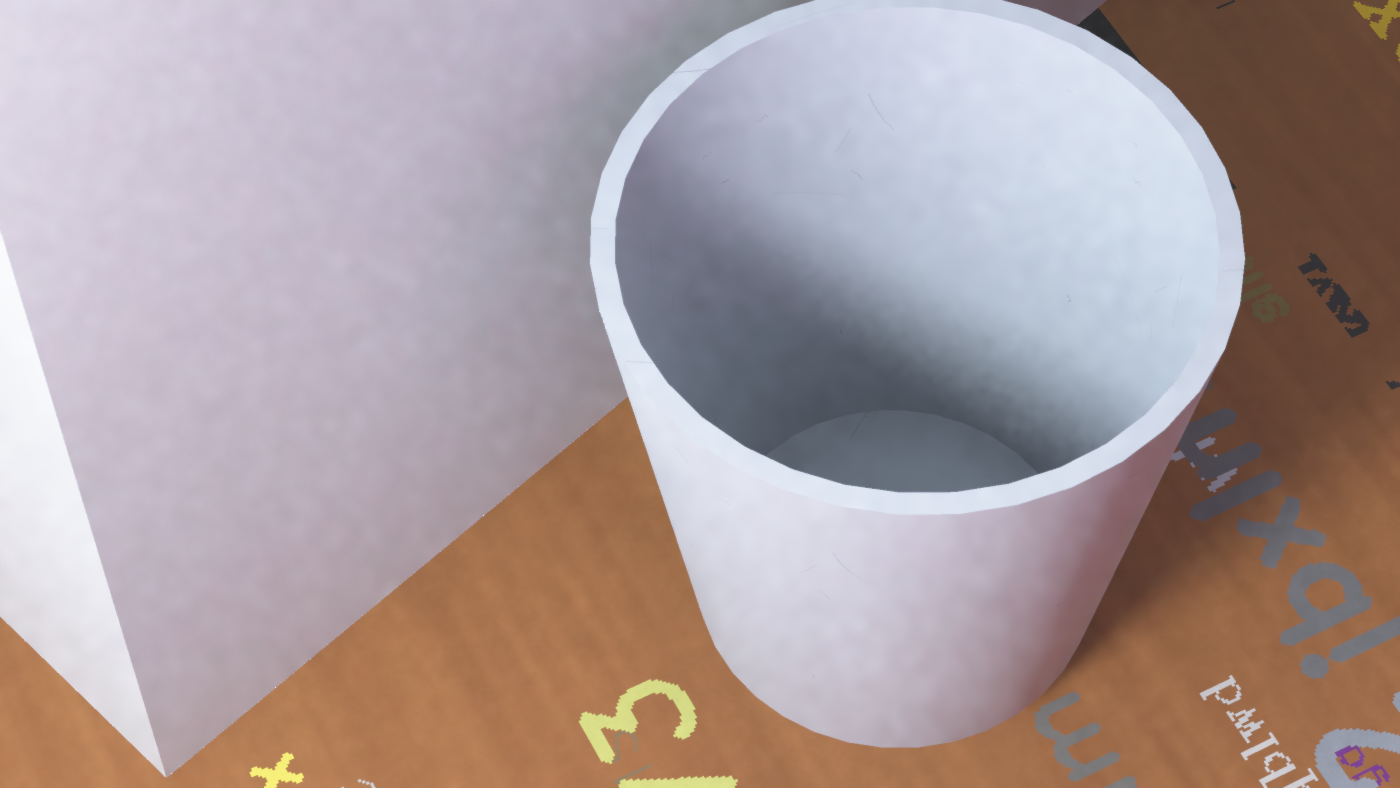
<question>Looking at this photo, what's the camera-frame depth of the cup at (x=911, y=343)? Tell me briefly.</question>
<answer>48.3 centimeters.</answer>
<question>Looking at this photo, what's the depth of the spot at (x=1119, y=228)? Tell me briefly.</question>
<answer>44.6 centimeters.</answer>
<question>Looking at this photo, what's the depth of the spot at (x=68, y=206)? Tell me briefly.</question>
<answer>37.0 centimeters.</answer>
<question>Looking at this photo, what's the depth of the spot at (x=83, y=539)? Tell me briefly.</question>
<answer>41.9 centimeters.</answer>
